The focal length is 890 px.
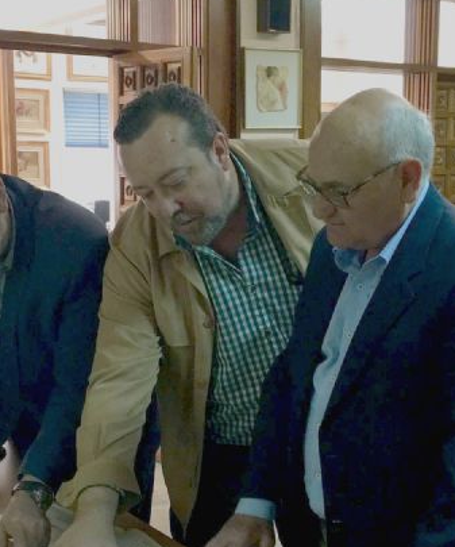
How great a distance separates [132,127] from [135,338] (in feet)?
1.27

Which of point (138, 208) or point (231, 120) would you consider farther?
point (231, 120)

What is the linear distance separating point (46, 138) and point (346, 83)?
10.7 ft

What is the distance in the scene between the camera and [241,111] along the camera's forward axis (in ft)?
17.6

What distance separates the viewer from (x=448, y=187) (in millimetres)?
6579

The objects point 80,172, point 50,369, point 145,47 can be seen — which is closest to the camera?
point 50,369

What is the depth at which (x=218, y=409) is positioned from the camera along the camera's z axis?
1807 millimetres

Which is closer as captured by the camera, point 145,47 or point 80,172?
point 145,47

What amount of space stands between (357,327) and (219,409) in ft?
1.91

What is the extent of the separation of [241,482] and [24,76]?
23.7 ft

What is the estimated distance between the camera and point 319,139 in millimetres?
1246

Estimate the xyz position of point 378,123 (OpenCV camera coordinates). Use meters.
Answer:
(0.20, -0.20, 1.20)

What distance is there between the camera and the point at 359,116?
1.21 meters

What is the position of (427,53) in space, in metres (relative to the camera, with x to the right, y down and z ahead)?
(1.38, -1.51, 6.24)

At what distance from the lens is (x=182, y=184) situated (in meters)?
1.64

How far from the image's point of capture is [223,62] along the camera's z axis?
17.4ft

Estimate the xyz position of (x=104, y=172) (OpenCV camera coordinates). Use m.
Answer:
(-1.26, -1.04, 9.15)

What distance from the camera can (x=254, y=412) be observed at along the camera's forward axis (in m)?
1.81

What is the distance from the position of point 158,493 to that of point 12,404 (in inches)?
87.5

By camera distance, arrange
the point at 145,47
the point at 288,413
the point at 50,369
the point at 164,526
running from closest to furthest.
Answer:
1. the point at 288,413
2. the point at 50,369
3. the point at 164,526
4. the point at 145,47

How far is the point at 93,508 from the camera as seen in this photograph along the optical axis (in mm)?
1441

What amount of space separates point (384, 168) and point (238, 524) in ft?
2.06
